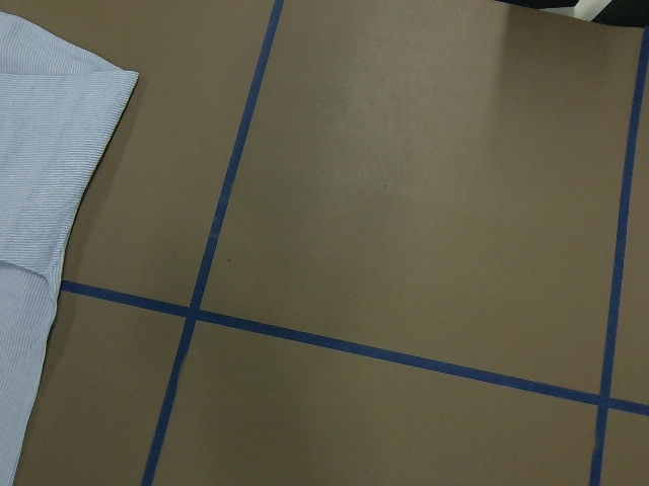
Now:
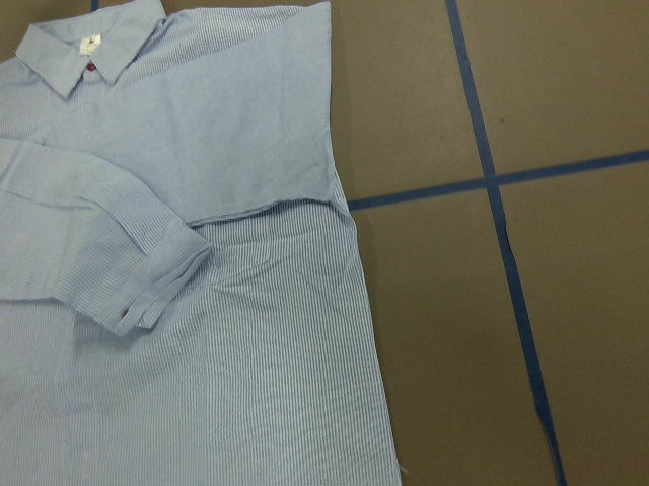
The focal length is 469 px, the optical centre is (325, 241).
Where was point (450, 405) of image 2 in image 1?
out of view
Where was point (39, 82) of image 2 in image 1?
out of view
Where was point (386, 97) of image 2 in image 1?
[144, 194]
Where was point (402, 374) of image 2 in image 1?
[40, 456]
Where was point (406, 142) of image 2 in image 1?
[141, 245]
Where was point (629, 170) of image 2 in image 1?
[303, 348]
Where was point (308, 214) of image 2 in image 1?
[21, 282]
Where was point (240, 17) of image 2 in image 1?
[52, 47]
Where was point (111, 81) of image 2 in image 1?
out of view
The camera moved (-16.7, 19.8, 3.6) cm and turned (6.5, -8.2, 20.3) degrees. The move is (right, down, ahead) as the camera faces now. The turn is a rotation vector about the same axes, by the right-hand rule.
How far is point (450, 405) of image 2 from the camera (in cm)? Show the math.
Match in image 1: out of view, so can't triangulate
Estimated depth ≈ 36.5 cm
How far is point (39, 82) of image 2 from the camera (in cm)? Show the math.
Match in image 1: out of view, so can't triangulate
Estimated depth ≈ 54.1 cm
